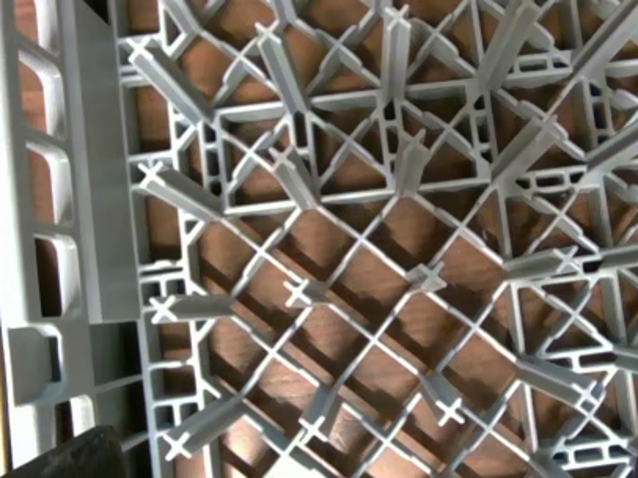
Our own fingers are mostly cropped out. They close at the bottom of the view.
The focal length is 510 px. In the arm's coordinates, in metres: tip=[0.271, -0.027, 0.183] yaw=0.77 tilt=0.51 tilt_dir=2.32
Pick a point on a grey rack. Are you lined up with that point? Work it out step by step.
Grey rack: at (399, 299)
Spot straight below the gripper: (376, 372)
Error right in the image ≈ 0.013 m
Error up in the image ≈ 0.041 m
Image right, in the arm's axes = (cos(yaw), sin(yaw)) = (cos(0.77), sin(0.77)) = (0.718, 0.696)
Image up, in the arm's axes = (-sin(yaw), cos(yaw)) = (-0.696, 0.718)
Move = error right · image right + error up · image up = 0.013 · (0.718, 0.696) + 0.041 · (-0.696, 0.718) = (-0.019, 0.038) m
Target = tip + move = (0.271, -0.027) + (-0.019, 0.038) = (0.252, 0.011) m
Length of the move = √((-0.019)² + 0.038²) = 0.042 m
Lined up (within 0.02 m)? 0.042 ≥ 0.02, so no
